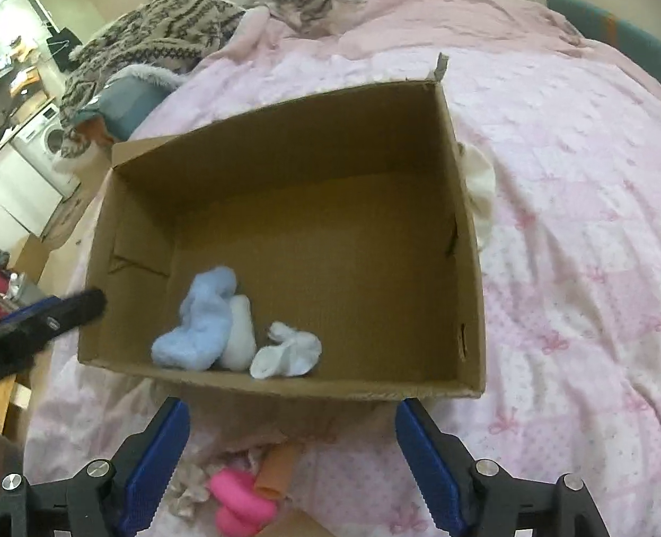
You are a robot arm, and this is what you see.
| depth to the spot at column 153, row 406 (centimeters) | 25.3 |
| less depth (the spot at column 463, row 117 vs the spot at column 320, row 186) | spot at column 320, row 186 |
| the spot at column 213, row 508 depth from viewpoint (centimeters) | 18.7 |
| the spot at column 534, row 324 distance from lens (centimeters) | 23.6 |
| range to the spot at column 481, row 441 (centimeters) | 17.5 |
